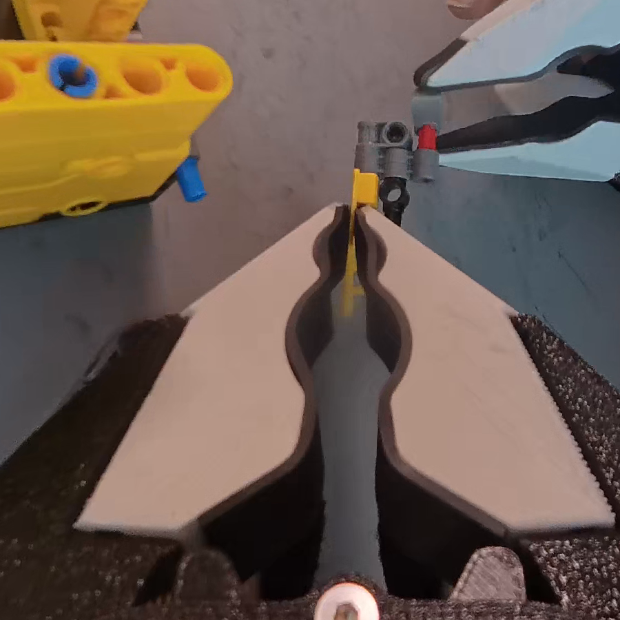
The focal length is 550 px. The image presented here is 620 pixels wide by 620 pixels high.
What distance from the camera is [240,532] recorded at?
0.07 m

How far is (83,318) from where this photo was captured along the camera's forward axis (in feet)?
0.42

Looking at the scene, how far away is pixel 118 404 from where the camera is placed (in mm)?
83

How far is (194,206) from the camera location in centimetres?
14.9

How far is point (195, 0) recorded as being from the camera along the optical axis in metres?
0.16

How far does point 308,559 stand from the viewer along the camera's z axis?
14.9 centimetres

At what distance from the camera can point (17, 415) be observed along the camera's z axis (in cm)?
11.9

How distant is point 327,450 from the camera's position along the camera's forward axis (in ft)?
0.52
